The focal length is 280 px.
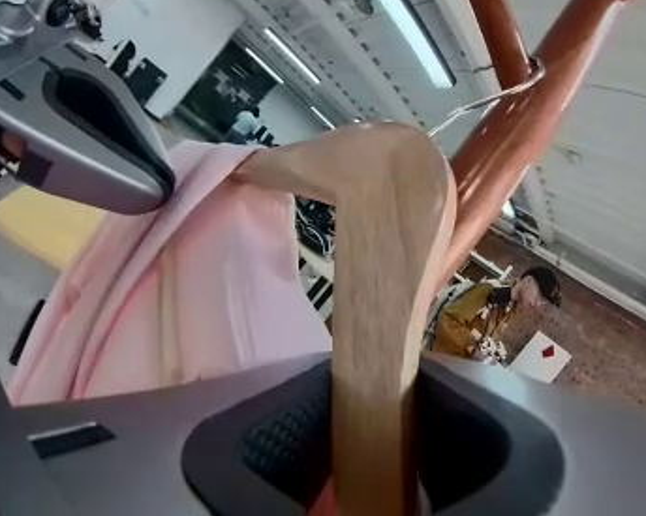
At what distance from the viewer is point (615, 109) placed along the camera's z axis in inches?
42.96

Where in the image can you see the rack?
[534, 87]

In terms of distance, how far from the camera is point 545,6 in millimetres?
889

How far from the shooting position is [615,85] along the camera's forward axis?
37.39 inches

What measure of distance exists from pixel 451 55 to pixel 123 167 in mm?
2767

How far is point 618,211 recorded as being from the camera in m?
1.882

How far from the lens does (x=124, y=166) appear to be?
13.5 centimetres

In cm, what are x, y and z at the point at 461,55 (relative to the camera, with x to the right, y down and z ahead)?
(112.7, -171.0, 183.1)

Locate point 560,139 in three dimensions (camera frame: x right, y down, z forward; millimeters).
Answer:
(2063, -983, 1801)

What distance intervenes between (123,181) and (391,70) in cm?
377.8

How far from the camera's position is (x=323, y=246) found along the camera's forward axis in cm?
262.7

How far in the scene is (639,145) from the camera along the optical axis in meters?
1.129

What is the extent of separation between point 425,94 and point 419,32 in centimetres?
166.0

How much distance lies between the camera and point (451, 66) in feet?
6.810
